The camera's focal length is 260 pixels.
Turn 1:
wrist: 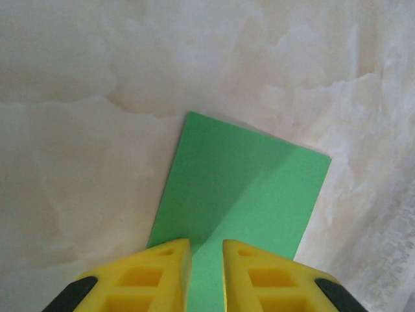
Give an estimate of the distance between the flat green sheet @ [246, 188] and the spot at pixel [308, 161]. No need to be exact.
4 cm

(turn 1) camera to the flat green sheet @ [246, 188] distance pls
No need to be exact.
10 cm

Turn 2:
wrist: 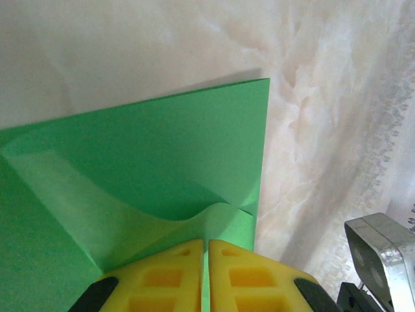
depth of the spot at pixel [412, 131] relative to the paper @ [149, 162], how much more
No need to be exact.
39 cm

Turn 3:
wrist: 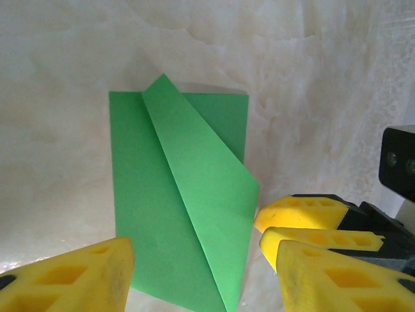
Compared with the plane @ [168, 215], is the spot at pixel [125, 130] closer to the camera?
yes

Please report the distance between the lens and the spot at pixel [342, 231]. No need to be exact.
15 cm

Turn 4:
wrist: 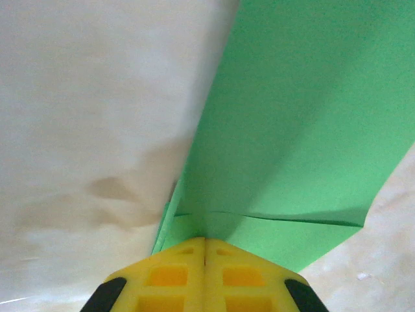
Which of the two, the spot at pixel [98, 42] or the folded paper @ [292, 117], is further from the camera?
the folded paper @ [292, 117]

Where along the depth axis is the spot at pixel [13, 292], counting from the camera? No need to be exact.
8 cm

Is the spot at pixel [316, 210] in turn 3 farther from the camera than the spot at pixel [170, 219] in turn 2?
yes

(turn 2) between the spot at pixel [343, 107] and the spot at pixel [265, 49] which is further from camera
the spot at pixel [343, 107]

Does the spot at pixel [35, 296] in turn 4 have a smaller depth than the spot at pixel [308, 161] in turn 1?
yes

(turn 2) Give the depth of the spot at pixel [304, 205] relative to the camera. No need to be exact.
16 cm

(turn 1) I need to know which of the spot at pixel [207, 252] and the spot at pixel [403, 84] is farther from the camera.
the spot at pixel [403, 84]

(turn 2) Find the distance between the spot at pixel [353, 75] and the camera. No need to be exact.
16 cm

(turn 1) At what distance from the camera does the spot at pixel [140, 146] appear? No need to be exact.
7 cm

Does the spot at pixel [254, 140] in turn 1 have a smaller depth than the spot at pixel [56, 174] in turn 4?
no

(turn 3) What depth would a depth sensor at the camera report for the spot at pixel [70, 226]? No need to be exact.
11 cm

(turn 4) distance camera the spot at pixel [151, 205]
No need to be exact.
8 cm

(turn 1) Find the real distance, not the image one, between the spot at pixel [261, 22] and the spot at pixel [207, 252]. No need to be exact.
9 cm

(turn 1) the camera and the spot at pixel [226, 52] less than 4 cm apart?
no

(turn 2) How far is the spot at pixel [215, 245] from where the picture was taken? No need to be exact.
8 cm

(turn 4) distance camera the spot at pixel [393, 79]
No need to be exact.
9 cm

